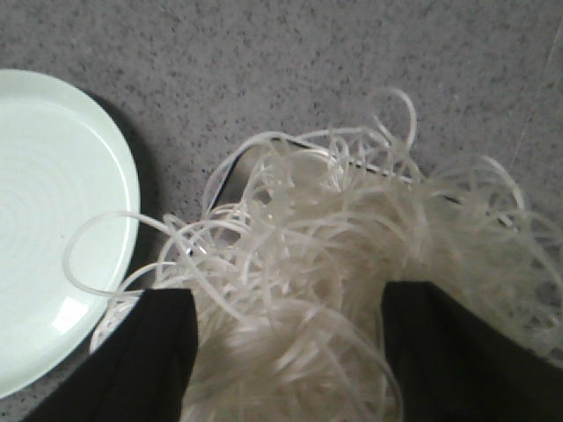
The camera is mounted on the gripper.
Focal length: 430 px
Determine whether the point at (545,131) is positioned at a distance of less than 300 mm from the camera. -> Yes
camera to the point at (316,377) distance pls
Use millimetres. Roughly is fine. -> 114
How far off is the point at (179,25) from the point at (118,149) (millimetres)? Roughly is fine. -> 95
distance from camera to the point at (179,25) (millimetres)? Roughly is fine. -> 277
